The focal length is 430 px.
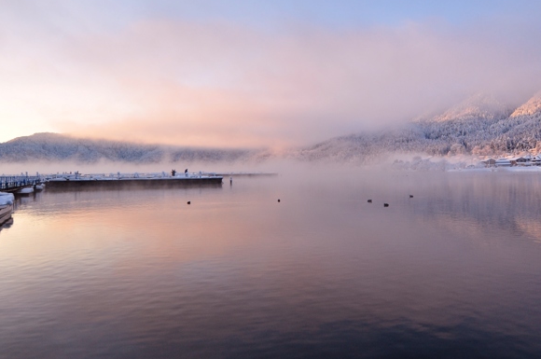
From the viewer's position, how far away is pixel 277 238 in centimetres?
2700

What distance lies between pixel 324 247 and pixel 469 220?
15164 millimetres

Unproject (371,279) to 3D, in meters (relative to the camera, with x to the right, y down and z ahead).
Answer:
(3.92, 3.77, 16.67)

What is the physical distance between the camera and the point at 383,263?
19308mm

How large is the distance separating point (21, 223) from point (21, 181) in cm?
5197

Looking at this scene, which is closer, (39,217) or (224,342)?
(224,342)

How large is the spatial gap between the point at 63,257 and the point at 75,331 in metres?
11.0

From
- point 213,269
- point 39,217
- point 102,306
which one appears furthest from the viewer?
point 39,217

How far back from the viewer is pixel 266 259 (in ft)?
68.2

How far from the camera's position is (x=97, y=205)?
51.6 metres

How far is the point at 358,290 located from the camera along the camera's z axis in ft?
50.0

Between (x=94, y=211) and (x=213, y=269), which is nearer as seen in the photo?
(x=213, y=269)

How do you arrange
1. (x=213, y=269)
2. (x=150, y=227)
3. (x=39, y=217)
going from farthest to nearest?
(x=39, y=217) → (x=150, y=227) → (x=213, y=269)

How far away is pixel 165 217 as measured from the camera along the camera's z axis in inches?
1541

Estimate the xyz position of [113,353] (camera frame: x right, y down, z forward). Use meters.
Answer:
(-3.56, 3.96, 10.51)

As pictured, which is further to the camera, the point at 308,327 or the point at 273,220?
the point at 273,220

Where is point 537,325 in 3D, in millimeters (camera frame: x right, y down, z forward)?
(7189, 3899, 11530)

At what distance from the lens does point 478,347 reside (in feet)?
33.7

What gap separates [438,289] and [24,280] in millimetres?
15426

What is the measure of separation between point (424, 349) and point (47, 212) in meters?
42.8

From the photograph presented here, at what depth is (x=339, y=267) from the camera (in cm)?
1889

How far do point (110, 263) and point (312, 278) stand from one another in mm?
9530

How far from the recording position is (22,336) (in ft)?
38.4
